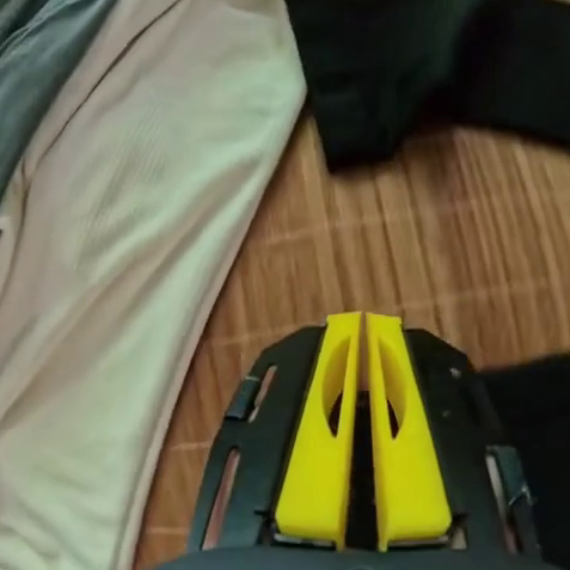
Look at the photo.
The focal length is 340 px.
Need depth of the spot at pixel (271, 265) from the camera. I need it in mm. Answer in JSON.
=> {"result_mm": 243}
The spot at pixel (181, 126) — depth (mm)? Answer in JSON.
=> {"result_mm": 240}
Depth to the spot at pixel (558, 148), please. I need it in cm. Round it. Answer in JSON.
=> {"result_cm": 20}
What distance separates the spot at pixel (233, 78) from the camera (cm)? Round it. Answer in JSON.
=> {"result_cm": 25}
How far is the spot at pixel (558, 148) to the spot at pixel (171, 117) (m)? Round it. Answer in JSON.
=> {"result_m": 0.31}
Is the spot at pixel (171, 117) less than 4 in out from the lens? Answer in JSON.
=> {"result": false}
